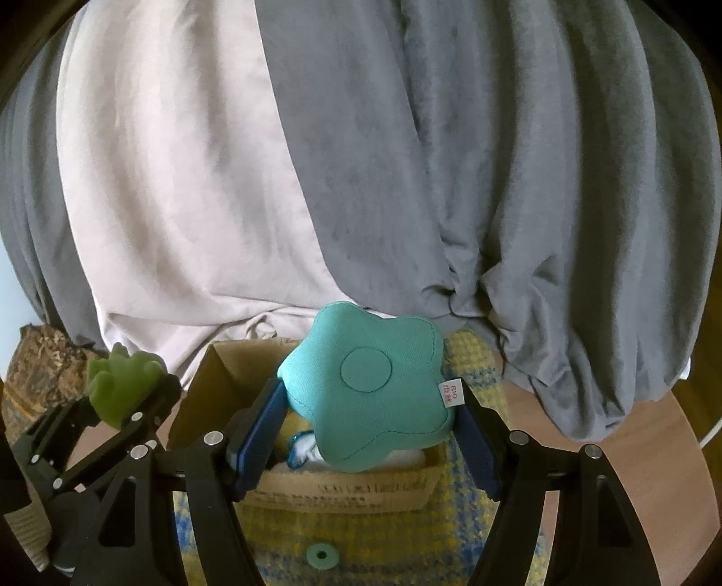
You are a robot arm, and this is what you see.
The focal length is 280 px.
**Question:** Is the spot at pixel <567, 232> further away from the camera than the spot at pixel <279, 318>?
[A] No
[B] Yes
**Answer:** [A] No

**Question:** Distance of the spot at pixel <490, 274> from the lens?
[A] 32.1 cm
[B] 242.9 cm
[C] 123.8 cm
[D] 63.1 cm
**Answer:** [A] 32.1 cm

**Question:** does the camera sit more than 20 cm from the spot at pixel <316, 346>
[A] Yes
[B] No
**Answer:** [B] No

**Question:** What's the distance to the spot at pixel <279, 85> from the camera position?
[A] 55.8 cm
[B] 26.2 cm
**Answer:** [B] 26.2 cm

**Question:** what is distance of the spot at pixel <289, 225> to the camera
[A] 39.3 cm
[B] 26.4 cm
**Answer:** [A] 39.3 cm

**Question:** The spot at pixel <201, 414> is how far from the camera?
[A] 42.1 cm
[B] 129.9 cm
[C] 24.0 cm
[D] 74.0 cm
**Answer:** [C] 24.0 cm

